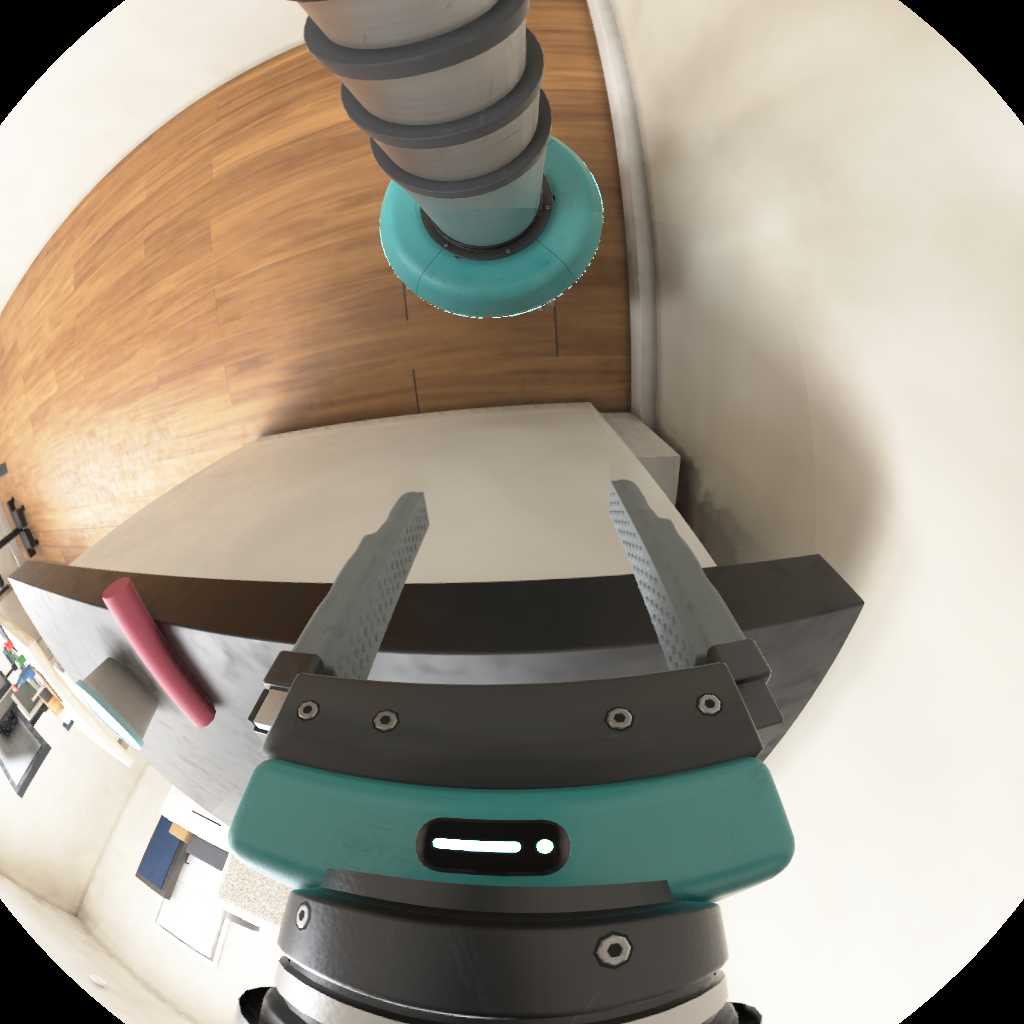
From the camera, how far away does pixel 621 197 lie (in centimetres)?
70.7

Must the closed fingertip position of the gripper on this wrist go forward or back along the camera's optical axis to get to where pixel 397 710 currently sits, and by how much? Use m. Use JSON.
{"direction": "back", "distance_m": 0.112}

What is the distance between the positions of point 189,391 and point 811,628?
1.55m

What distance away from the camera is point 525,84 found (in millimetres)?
135

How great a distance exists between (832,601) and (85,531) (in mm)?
2874

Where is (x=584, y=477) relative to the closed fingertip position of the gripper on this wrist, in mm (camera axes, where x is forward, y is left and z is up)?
(332, -93, 41)

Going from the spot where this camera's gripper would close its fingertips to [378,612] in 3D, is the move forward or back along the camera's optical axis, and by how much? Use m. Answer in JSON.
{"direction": "back", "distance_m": 0.062}

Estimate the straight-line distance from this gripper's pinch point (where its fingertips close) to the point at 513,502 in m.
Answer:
0.28

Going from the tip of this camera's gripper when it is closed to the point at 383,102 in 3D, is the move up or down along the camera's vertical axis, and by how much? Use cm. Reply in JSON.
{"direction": "up", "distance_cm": 22.9}

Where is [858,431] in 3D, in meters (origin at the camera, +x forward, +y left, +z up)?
(0.251, -0.321, 0.075)

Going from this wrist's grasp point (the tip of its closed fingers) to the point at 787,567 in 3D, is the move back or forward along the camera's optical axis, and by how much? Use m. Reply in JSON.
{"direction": "forward", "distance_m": 0.043}

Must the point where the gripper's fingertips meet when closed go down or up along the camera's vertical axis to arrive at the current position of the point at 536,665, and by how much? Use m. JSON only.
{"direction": "down", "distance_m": 0.081}

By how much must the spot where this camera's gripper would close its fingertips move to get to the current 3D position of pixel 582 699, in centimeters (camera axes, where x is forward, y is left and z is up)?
(-11.2, -0.9, -3.4)

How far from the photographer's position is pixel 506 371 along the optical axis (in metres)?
0.93

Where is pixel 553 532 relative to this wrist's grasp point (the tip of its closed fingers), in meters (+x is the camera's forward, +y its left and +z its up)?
(0.211, -0.038, -0.024)

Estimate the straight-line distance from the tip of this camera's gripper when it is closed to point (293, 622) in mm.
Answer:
156

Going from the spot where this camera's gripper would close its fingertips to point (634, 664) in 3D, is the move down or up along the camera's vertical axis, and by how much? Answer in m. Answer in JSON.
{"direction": "down", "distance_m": 0.083}

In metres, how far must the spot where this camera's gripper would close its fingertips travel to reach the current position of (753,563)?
0.17

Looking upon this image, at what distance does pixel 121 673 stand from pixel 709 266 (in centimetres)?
95.9

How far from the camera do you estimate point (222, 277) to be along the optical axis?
781mm
